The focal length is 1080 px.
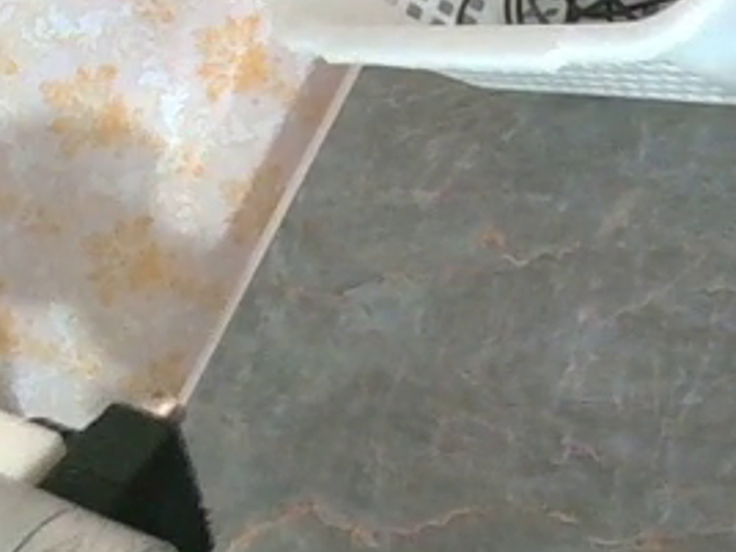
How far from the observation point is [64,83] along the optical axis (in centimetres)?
65.1

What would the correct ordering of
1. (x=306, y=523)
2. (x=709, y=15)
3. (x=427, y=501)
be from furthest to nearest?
(x=306, y=523)
(x=427, y=501)
(x=709, y=15)

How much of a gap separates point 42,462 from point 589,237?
0.368 meters

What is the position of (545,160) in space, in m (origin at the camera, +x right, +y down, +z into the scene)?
(0.082, -0.053, 0.496)

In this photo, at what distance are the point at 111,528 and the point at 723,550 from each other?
0.300 m

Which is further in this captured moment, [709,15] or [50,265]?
[50,265]

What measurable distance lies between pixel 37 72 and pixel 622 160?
1.146ft

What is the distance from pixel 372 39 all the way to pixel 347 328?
17.1 centimetres

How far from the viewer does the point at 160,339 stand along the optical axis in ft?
2.376

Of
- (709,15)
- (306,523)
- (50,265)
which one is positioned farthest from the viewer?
(50,265)

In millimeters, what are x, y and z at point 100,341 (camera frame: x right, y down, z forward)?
(-165, 43, 703)

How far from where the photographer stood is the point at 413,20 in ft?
1.746

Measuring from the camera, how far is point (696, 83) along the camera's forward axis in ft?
1.299

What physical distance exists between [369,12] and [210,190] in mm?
228

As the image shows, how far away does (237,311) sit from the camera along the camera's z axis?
0.643 m

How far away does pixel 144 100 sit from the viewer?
677 millimetres

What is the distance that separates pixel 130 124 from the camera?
2.220ft

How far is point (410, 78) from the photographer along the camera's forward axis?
604mm

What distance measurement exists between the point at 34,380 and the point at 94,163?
138mm

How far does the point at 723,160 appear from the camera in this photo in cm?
41.7

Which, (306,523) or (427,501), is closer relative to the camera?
(427,501)

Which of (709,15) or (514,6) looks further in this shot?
(514,6)

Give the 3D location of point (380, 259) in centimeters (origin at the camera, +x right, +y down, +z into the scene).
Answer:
(0.8, -0.8, 55.9)
